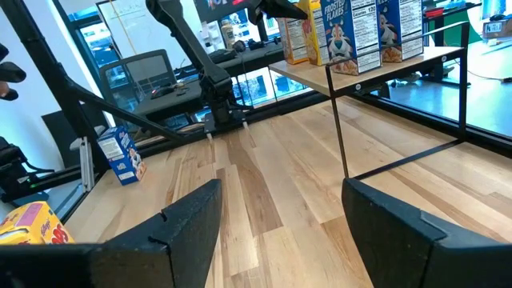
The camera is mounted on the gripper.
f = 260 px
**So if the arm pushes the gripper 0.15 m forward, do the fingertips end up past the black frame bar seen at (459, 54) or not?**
no

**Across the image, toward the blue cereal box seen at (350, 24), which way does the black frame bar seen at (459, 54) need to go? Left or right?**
left

